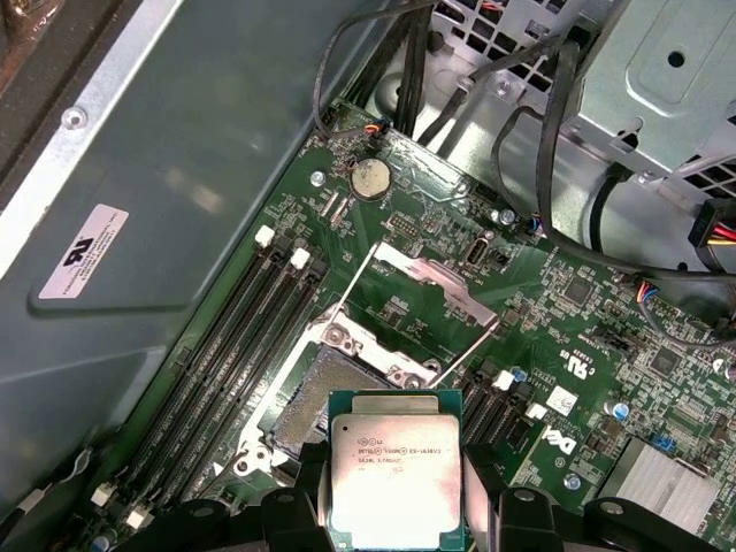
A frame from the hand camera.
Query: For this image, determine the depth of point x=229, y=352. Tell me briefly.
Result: The camera is 9.2 in from point x=229, y=352.
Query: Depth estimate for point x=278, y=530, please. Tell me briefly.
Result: 3.5 in from the camera.
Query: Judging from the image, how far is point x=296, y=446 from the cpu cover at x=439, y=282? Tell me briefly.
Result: 4.4 in
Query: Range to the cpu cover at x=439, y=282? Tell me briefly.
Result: About 9.3 in.
